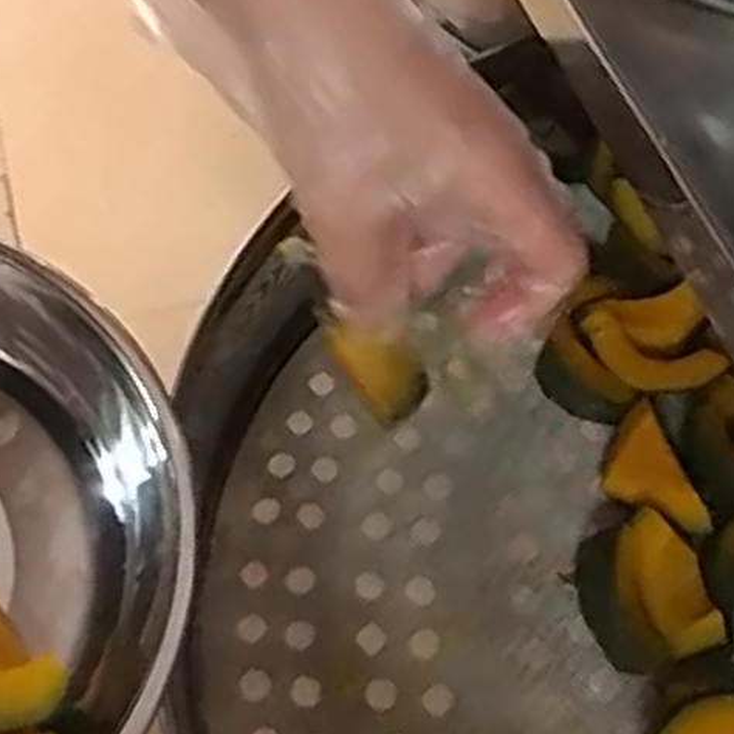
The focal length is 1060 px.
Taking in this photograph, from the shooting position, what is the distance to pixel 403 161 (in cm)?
30.2

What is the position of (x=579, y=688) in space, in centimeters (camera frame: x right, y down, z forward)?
(8.4, 12.8, 43.0)

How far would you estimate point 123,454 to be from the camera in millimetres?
344

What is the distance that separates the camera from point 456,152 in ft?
0.992

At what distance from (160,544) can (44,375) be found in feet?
0.237

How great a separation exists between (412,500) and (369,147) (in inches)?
8.50

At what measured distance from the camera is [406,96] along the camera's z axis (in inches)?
11.74

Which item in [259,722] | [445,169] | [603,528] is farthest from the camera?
[603,528]

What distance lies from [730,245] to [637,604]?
0.156m

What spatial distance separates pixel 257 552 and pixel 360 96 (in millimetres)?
231

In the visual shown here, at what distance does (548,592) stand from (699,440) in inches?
3.61

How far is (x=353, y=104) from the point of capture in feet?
0.982

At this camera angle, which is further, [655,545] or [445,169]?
[655,545]

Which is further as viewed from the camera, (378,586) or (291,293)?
(291,293)

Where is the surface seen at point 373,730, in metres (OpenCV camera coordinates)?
(0.003, 0.143, 0.423)

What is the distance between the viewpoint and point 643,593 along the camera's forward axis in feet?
1.424

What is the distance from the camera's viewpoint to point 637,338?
50.4cm

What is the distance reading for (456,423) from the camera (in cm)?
49.8

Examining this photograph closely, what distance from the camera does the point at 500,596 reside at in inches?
17.79

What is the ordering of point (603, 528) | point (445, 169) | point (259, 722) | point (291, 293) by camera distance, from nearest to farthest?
1. point (445, 169)
2. point (259, 722)
3. point (603, 528)
4. point (291, 293)

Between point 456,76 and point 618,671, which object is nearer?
point 456,76

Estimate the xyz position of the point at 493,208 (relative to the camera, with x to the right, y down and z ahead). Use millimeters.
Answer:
(38, -48, 321)

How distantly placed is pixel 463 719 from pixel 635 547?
0.098 m
